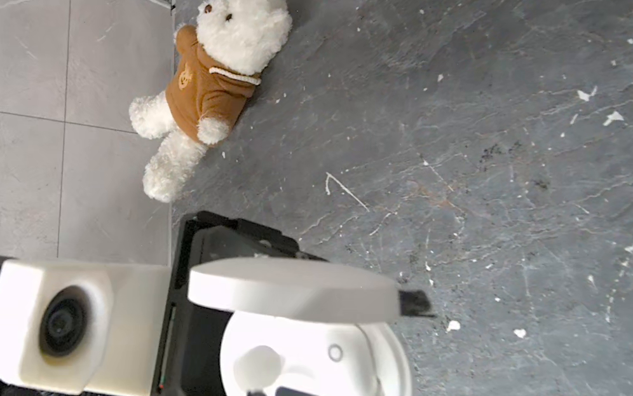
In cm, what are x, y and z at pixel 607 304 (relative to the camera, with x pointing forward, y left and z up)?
(37.0, -20.1, -6.9)

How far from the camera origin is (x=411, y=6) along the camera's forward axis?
46.7 centimetres

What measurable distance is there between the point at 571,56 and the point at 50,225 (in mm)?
704

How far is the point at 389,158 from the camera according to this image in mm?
478

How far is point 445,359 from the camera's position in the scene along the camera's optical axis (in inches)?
17.28

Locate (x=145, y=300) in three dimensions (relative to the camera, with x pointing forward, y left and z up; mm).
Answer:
(163, 68, -39)

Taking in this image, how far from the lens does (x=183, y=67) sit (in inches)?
22.54

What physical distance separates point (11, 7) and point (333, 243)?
2.044 feet

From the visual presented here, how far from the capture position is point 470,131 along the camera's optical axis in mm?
429

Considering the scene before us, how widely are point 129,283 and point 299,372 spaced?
2.84 inches

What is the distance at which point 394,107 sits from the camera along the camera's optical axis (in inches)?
18.71

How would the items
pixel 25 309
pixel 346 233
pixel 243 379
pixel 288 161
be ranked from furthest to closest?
pixel 288 161, pixel 346 233, pixel 243 379, pixel 25 309

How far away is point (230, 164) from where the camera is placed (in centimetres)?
64.0

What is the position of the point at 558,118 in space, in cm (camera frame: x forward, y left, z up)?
(38.9, -18.4, 6.1)

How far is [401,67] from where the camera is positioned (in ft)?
1.55

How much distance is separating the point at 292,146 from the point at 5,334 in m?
0.47

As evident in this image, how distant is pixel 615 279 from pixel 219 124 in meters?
0.39

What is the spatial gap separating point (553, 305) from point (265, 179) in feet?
1.11

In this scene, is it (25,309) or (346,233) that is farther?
(346,233)

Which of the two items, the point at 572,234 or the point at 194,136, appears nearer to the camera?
the point at 572,234

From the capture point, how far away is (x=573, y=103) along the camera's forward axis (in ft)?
1.26

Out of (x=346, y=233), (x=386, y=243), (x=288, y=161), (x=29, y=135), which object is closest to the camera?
(x=386, y=243)

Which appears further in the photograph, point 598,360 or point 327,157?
point 327,157
